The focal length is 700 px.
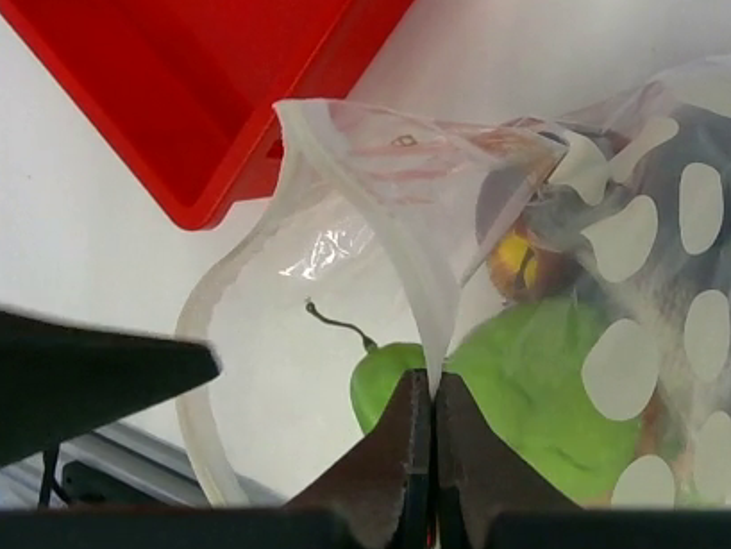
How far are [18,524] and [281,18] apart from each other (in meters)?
0.445

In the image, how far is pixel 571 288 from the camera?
227mm

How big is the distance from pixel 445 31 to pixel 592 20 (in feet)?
0.269

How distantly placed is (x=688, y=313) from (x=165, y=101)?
356mm

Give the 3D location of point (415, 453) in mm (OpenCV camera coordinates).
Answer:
(7, 25, 97)

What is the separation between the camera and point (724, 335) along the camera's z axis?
263 mm

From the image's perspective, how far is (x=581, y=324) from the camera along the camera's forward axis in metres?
0.227

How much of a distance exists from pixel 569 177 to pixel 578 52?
15.3cm

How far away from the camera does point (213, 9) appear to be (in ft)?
1.551

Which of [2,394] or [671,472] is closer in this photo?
[2,394]

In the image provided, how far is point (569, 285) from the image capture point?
0.746ft

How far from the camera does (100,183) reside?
55.4 cm

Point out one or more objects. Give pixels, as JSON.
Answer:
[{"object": "zipper strip", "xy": [199, 406]}]

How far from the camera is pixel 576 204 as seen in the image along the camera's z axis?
22.8cm

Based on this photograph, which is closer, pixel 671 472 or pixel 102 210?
pixel 671 472

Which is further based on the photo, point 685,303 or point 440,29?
point 440,29

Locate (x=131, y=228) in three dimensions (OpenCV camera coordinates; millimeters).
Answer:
(-173, -34, 543)

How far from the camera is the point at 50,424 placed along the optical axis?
19.9 centimetres
